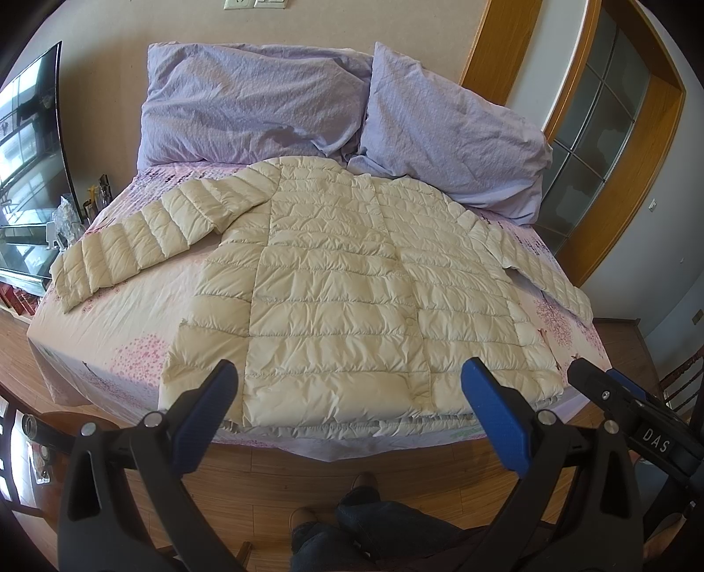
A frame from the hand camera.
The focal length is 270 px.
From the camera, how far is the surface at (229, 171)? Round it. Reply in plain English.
I'd estimate 54 cm.
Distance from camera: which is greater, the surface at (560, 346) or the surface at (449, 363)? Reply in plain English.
The surface at (560, 346) is further.
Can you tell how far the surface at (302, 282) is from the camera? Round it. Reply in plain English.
It's 33 cm away.
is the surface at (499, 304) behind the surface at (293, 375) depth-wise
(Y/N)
Y
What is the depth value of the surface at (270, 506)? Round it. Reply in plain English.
Maybe 67 cm.
